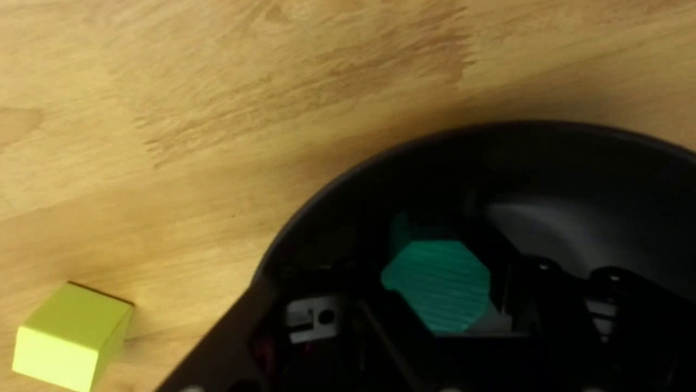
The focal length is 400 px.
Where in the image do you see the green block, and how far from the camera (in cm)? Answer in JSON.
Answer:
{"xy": [435, 293], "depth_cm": 13.9}

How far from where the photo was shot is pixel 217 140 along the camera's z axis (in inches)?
6.43

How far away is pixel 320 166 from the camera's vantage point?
6.55 inches

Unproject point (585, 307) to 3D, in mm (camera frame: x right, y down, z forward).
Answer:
(58, 26, 97)

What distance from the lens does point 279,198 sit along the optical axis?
17.3cm

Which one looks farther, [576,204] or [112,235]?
[112,235]

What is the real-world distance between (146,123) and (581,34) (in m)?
0.169

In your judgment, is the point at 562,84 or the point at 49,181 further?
the point at 49,181

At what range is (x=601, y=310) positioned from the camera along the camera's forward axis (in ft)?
0.376

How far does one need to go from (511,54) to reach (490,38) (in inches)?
0.40

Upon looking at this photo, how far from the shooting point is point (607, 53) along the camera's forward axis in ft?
0.480

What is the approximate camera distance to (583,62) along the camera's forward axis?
0.484 feet

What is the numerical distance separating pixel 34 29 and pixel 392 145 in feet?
0.465

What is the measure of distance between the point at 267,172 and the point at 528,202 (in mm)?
106

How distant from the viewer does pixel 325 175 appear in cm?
16.8

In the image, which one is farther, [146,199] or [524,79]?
[146,199]

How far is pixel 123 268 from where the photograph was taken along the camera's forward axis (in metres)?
0.189

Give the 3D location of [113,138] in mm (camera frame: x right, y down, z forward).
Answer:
(-97, -25, 164)
